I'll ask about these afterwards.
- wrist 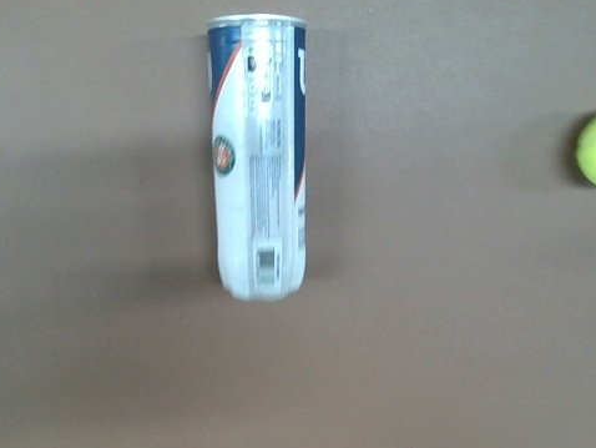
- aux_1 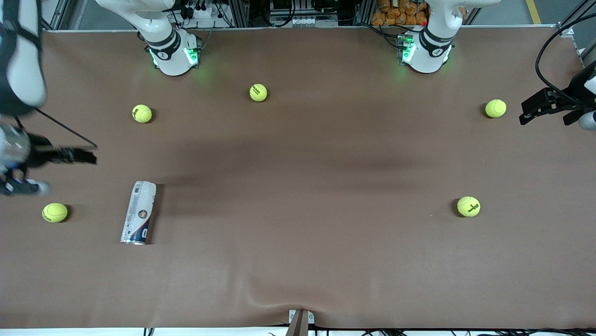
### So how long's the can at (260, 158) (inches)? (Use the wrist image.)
~8.2 in

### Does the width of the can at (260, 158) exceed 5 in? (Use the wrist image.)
No

